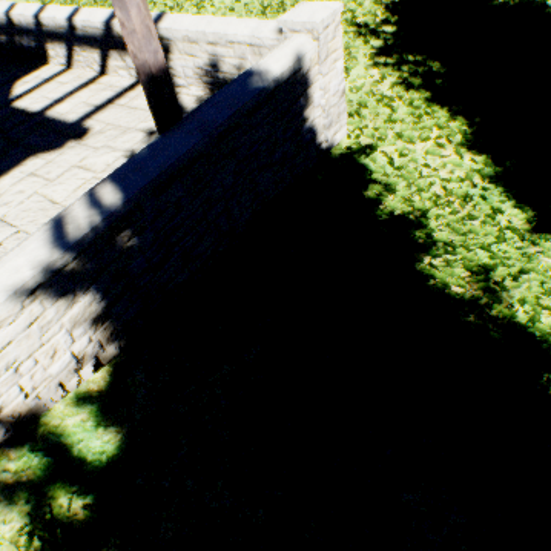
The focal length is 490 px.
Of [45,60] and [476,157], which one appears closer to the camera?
[476,157]

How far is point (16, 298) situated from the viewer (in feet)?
8.89

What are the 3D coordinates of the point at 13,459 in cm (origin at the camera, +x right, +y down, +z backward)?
(-161, 111, -300)

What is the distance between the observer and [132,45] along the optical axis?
10.5 ft

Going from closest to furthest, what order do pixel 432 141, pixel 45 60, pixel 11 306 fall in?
pixel 11 306
pixel 432 141
pixel 45 60

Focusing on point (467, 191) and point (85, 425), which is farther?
point (467, 191)

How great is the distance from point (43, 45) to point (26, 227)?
4147 millimetres

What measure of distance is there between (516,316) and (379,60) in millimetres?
4598

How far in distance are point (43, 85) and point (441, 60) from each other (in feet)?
18.5

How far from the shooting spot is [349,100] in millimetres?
6305

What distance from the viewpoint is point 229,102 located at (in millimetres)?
3728

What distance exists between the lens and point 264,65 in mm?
4015

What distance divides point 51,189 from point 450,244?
3885 mm

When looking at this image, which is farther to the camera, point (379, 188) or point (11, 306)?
point (379, 188)

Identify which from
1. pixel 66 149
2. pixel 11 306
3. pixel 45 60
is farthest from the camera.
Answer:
pixel 45 60

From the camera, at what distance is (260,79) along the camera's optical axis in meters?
3.93

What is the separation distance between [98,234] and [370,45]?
5.80 m

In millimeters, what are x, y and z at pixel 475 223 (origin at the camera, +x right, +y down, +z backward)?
(1905, -531, -4830)

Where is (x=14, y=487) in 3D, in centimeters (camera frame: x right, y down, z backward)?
(-155, 124, -292)

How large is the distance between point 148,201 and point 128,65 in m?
3.76

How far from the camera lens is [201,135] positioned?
3.51m

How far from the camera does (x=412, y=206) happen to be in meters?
4.98

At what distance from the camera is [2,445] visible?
120 inches
